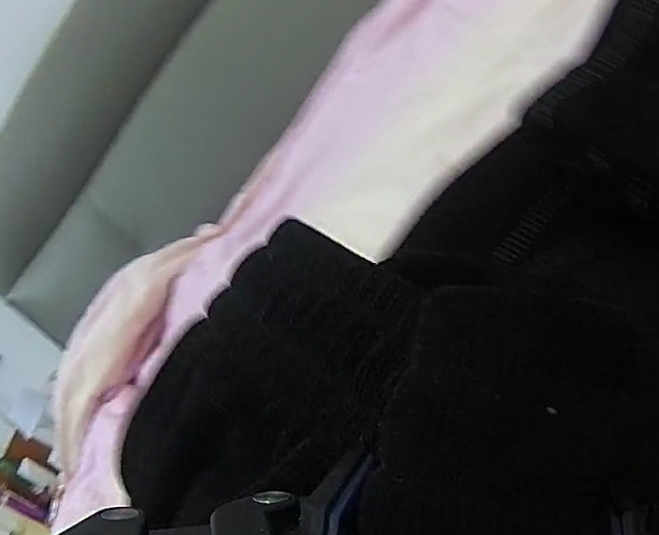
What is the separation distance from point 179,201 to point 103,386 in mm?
373

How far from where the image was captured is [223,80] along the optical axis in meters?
1.065

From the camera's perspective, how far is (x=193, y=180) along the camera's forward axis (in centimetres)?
111.0

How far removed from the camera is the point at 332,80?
822 mm

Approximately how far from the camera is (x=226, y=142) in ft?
3.543

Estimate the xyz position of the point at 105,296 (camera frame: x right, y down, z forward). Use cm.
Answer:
(-30.3, 3.6, 90.4)

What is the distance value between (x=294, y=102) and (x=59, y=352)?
0.813m

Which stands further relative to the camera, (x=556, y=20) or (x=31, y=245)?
(x=31, y=245)

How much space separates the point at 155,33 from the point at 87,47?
0.142 meters

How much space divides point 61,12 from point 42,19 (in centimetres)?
4.2

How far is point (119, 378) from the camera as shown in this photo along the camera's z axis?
857 millimetres

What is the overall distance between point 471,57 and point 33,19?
1043 millimetres

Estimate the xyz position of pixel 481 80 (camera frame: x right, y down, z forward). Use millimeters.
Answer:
(97, -125, 447)

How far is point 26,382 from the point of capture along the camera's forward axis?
1.493 meters

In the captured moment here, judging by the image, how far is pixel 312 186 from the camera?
658 mm

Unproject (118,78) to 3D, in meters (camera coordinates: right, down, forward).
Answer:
(-0.372, -0.321, 1.135)

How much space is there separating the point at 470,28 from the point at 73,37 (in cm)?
86.0

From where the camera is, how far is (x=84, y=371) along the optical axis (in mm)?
883

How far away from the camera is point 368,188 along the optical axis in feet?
1.650
